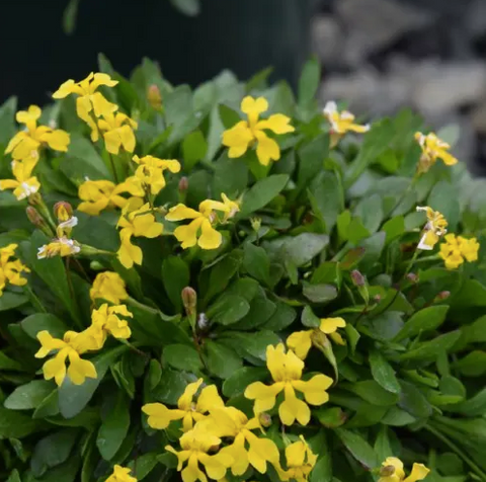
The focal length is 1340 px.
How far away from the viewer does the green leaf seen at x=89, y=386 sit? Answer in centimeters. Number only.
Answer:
39.6
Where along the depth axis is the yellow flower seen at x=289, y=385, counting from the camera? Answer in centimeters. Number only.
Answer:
37.4
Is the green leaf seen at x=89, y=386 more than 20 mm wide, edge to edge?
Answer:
no
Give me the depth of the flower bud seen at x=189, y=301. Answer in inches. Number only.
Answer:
15.4
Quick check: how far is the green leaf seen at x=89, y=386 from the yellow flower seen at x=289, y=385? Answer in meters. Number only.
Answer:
0.062
